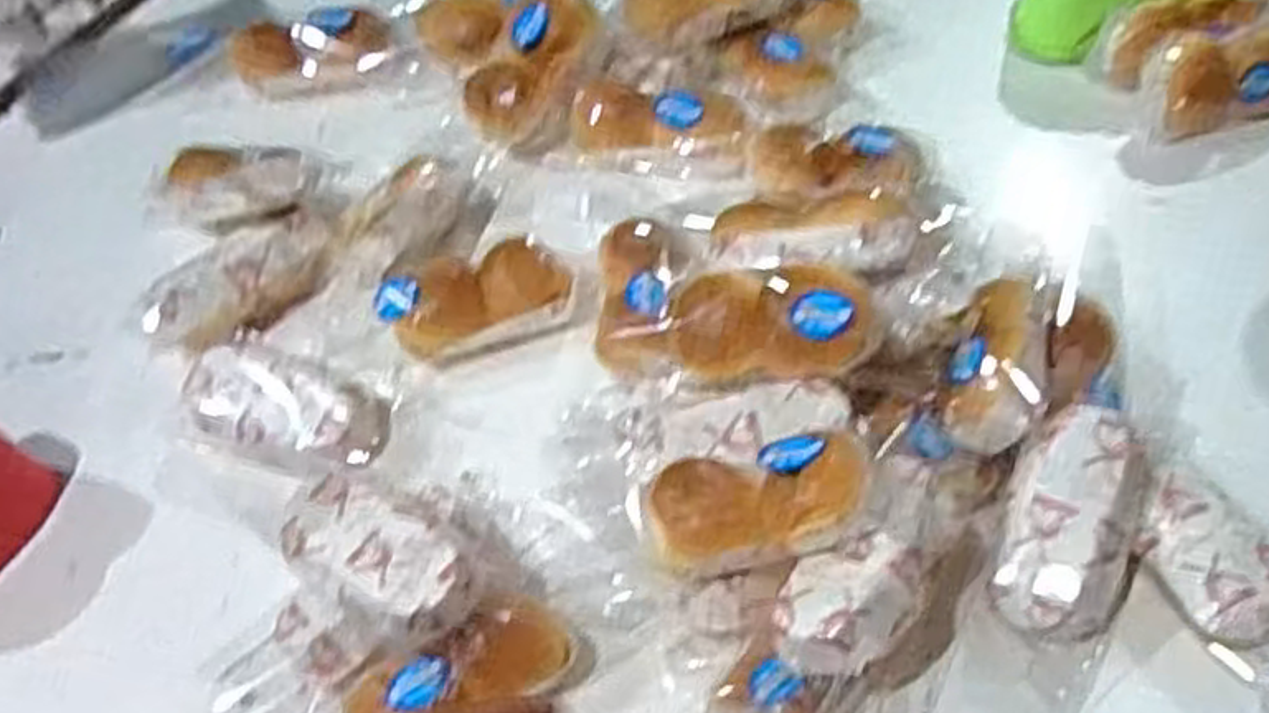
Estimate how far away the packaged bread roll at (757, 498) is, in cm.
66.5
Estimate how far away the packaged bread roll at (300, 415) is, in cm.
81.1
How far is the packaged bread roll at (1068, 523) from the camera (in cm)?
71.0
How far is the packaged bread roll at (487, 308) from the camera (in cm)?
85.6
